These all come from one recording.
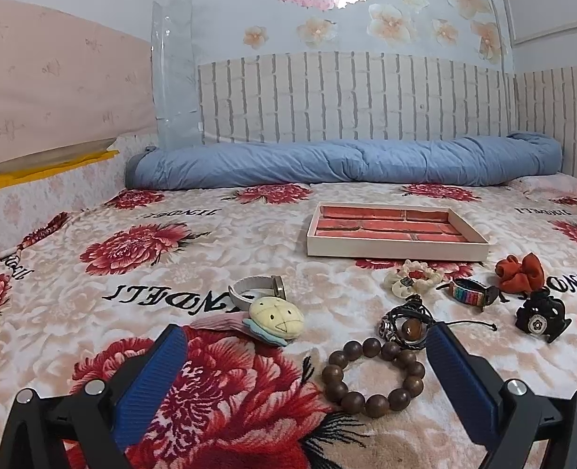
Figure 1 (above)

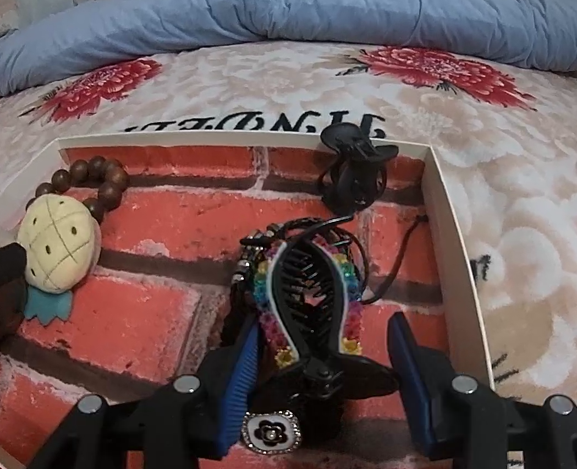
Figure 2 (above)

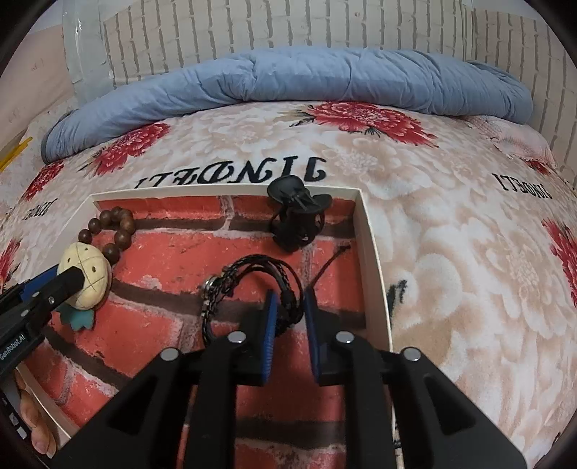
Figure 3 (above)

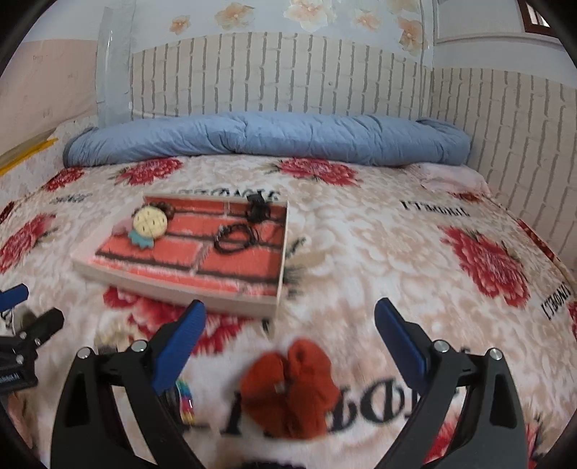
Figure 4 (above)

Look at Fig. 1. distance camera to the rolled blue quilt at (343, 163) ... 106 centimeters
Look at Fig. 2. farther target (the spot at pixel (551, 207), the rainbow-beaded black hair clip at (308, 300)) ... the spot at pixel (551, 207)
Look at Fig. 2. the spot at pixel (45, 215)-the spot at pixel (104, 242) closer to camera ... the spot at pixel (45, 215)
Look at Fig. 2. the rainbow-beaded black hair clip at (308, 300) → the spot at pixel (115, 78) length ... 55 centimeters
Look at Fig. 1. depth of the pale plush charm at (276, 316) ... 28 centimeters
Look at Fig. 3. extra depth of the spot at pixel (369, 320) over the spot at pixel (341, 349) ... 6 centimeters
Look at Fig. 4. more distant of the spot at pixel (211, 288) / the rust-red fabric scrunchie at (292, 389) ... the spot at pixel (211, 288)
